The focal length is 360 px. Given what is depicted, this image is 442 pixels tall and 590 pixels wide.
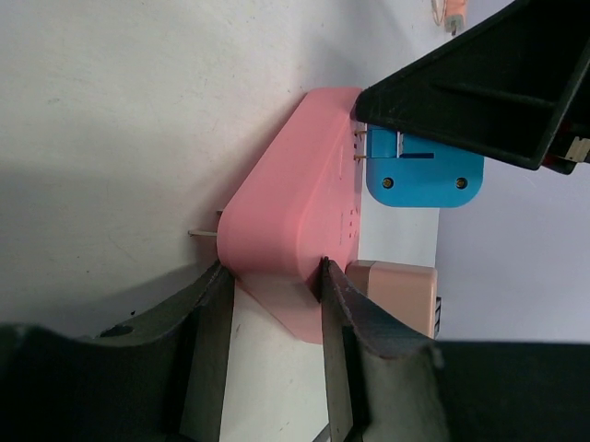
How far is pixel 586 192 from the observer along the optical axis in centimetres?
59.2

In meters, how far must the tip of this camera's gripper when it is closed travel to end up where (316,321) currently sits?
0.04

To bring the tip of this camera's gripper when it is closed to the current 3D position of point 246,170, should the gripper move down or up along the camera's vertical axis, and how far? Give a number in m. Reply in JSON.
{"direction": "up", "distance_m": 0.043}

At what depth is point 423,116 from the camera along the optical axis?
0.521 ft

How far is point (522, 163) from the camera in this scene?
0.14m

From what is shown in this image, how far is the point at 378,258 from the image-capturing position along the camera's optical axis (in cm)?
36.7

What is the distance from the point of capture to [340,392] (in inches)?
2.99

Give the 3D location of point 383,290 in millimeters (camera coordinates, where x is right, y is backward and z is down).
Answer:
(45, -180, 34)

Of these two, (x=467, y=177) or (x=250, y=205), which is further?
(x=467, y=177)

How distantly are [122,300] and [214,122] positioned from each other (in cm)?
7.9

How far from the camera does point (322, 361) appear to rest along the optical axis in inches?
10.55

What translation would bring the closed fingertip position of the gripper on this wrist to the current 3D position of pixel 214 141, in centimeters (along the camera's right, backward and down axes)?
(-2.8, -0.3, -5.2)

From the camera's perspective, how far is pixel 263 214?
0.12 m

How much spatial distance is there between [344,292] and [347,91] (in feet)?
0.41

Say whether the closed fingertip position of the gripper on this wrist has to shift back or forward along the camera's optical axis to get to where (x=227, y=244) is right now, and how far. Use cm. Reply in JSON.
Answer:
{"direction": "back", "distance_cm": 2.6}

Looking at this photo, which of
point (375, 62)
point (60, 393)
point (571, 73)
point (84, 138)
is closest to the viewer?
point (60, 393)

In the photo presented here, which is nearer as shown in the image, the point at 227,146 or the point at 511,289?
the point at 227,146

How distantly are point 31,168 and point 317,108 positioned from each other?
0.12 meters

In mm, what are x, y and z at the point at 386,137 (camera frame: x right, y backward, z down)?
(47, -181, -43)

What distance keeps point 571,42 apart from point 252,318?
180 mm

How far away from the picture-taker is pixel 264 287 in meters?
0.14

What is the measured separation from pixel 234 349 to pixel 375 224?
0.21 meters

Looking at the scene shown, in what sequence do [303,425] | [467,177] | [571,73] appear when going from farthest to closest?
1. [303,425]
2. [467,177]
3. [571,73]

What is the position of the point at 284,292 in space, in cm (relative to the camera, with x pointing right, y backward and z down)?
(-0.4, -13.7, 2.6)

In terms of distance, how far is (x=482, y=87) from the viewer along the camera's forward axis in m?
0.15

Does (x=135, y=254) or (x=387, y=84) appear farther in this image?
(x=387, y=84)

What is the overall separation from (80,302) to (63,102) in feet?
0.19
